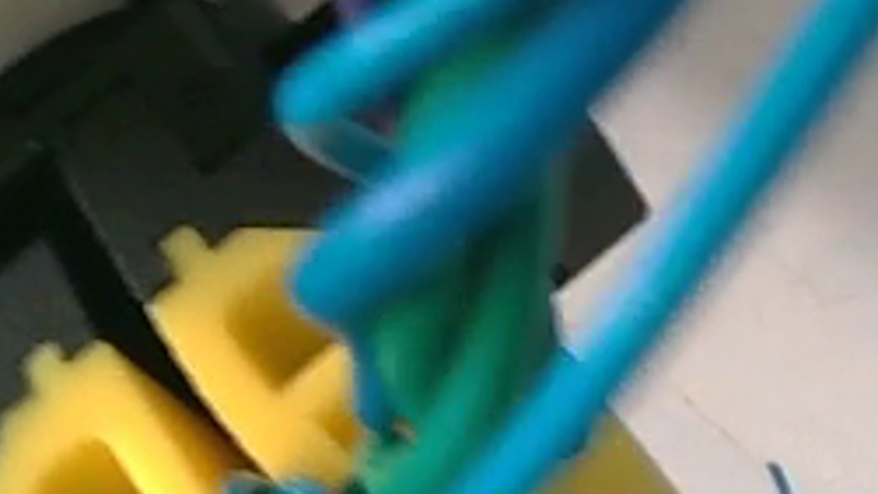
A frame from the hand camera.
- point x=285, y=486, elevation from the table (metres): 0.241
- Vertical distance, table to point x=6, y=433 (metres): 0.255
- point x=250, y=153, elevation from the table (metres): 0.247
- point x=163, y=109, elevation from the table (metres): 0.253
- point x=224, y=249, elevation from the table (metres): 0.247
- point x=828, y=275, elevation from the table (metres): 0.000
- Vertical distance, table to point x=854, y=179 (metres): 0.000
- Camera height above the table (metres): 0.298
